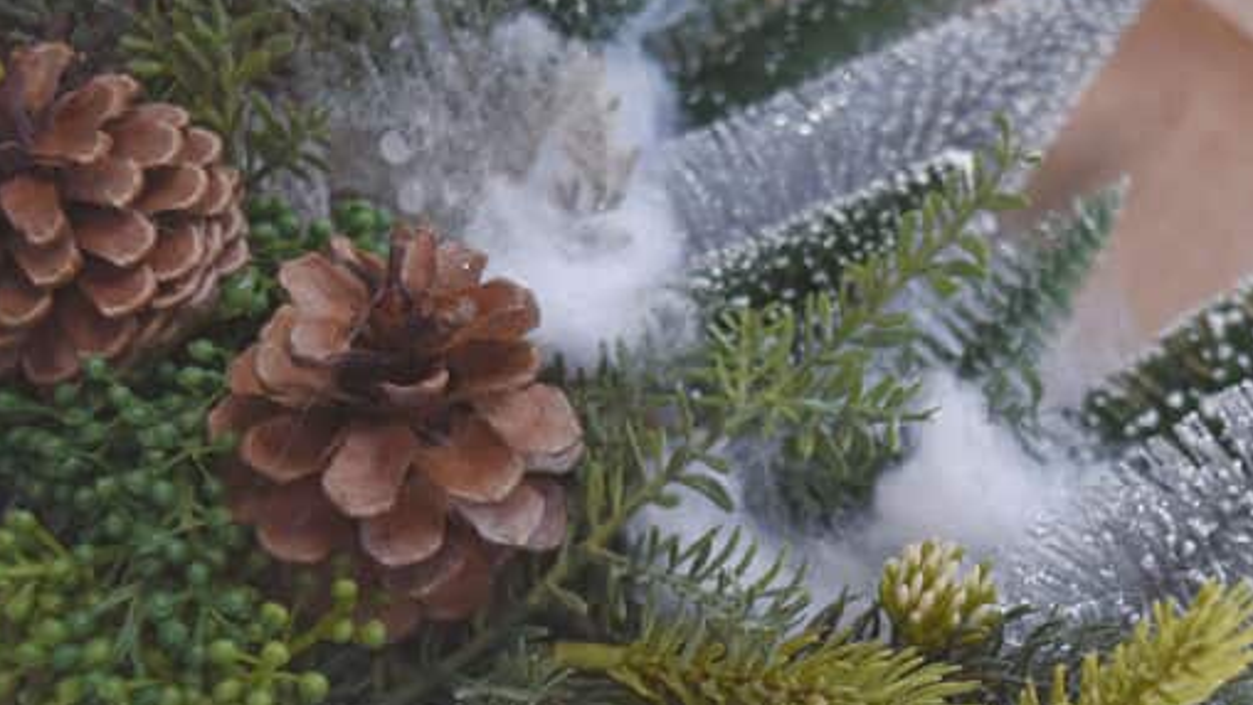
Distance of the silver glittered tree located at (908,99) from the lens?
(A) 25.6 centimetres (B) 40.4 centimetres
B
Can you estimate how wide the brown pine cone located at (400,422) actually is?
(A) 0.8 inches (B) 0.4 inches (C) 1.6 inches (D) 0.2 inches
C
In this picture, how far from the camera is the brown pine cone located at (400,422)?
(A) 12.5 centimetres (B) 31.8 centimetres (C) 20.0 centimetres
B
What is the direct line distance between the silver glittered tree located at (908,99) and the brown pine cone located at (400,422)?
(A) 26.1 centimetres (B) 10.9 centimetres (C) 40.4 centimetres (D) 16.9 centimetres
B
